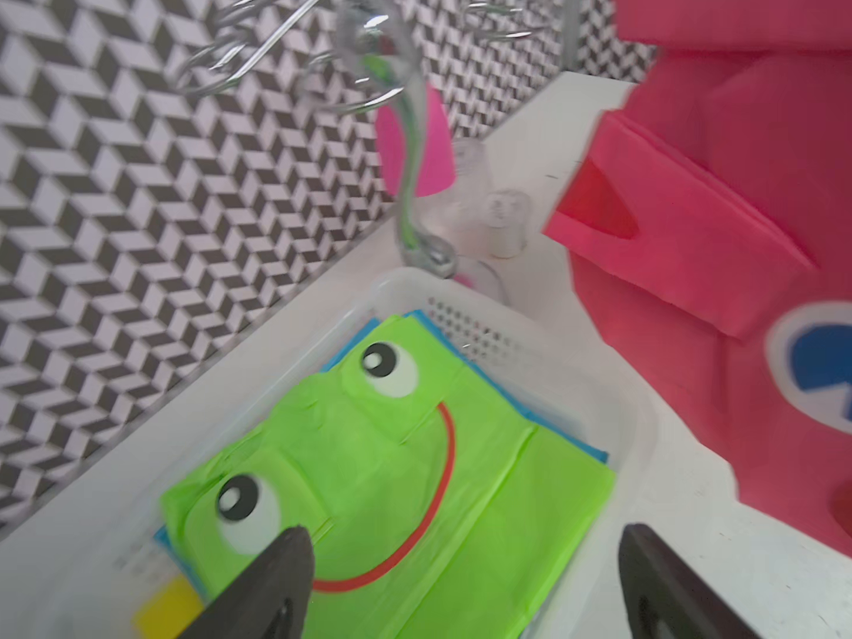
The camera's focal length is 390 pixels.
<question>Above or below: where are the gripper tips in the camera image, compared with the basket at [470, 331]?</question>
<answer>below</answer>
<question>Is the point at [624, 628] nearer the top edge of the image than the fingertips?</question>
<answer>no</answer>
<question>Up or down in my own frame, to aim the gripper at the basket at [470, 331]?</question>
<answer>down</answer>
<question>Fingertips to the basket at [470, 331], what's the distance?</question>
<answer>roughly 25.9 centimetres</answer>
